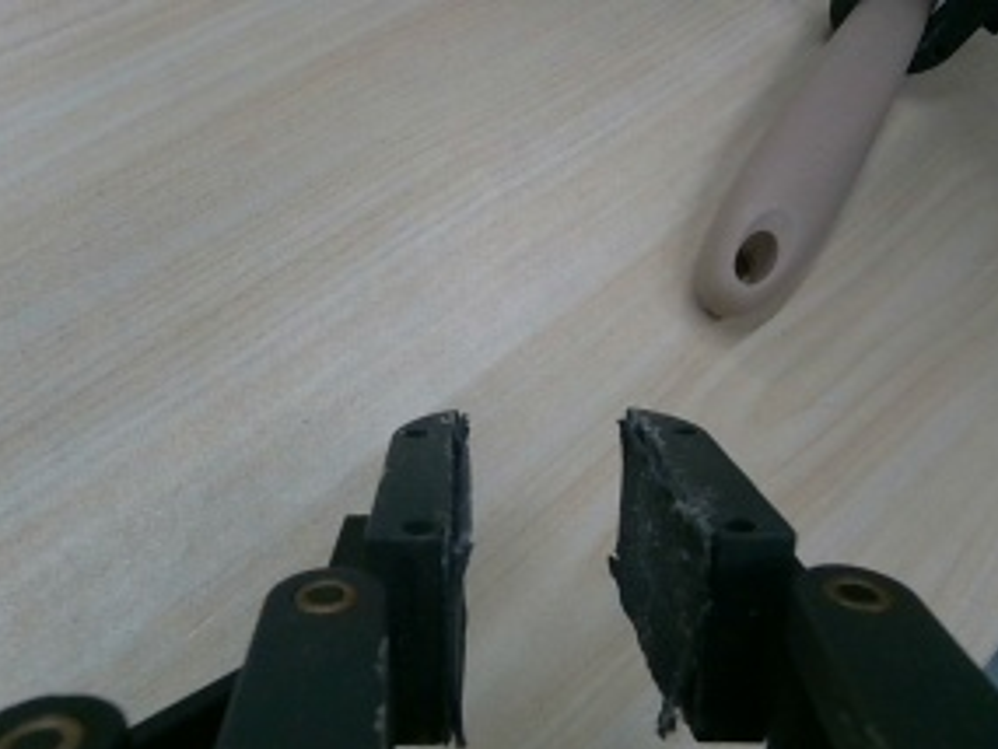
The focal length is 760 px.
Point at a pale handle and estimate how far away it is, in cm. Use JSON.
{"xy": [775, 218], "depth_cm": 16.5}
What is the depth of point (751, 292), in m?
0.162
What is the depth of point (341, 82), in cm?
16.8
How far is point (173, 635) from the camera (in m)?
0.122
